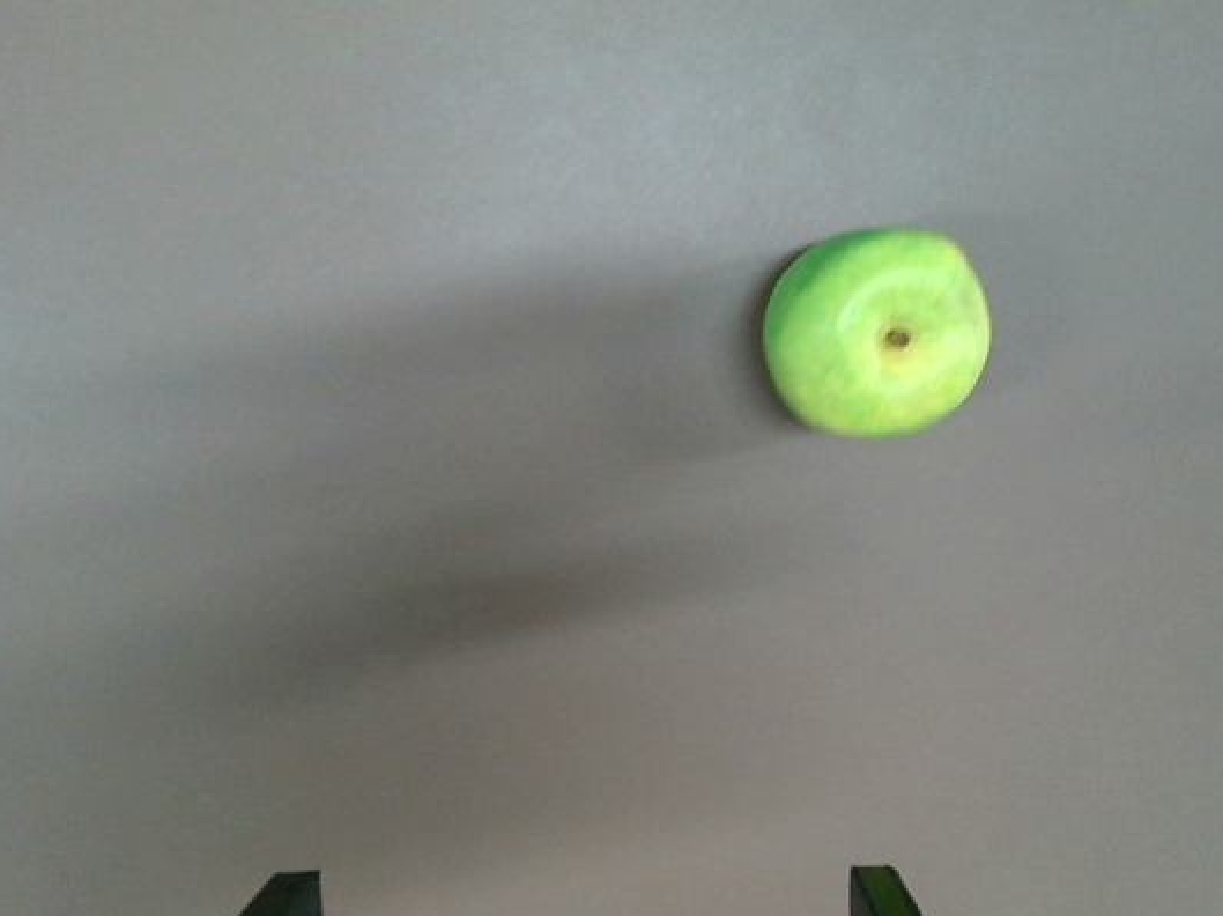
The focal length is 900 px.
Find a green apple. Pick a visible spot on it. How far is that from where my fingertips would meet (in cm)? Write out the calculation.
Where the fingertips would meet: at (586, 884), depth ≈ 16.4 cm
Green apple: at (879, 313), depth ≈ 32.0 cm
Ahead = object depth - fingertip depth = 32.0 - 16.4 = 15.6 cm
Right of the fingertips ≈ 9.5 cm
Down from the fingertips ≈ -14.8 cm
Straight-line distance = sqrt(ahead^2 + right^2 + down^2) = sqrt(15.6^2 + 9.5^2 + (-14.8)^2) = 23.5 cm
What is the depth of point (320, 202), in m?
0.353
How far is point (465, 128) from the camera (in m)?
0.347
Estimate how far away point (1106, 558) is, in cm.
42.0
